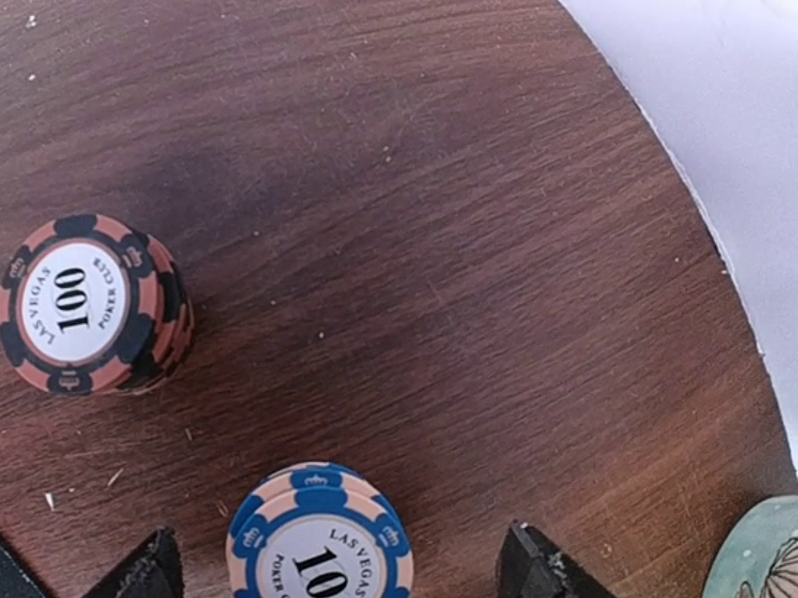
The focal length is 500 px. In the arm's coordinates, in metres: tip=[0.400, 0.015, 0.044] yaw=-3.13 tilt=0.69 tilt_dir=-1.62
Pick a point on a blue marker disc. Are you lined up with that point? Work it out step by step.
Blue marker disc: pixel (322, 568)
Spot straight below the gripper: (344, 556)
Gap right in the picture ≈ -0.005 m
Gap up in the picture ≈ -0.003 m
Picture right, in the arm's axes = (cos(yaw), sin(yaw)) = (cos(-3.13), sin(-3.13)) = (-1.000, -0.012)
Picture up, in the arm's axes = (-sin(yaw), cos(yaw)) = (0.012, -1.000)
Move = gap right × picture right + gap up × picture up = -0.005 × (-1.000, -0.012) + (-0.003) × (0.012, -1.000) = (0.005, 0.003) m
Target = tip + move = (0.400, 0.015) + (0.005, 0.003) = (0.405, 0.018) m
Length of the move = √(0.005² + 0.003²) = 0.006 m
Lined up (within 0.02 m)? 0.006 < 0.02, so yes
